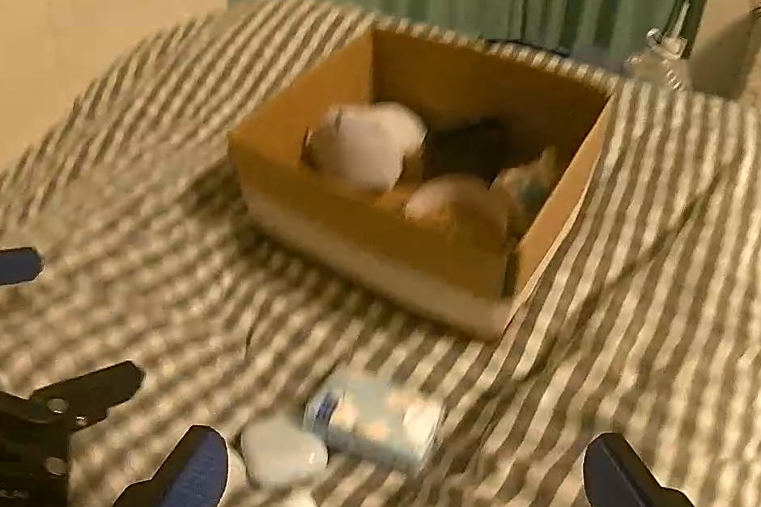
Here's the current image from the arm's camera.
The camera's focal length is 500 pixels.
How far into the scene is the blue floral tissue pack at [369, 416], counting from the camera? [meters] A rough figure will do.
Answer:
0.27
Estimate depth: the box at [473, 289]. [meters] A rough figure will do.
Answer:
0.28
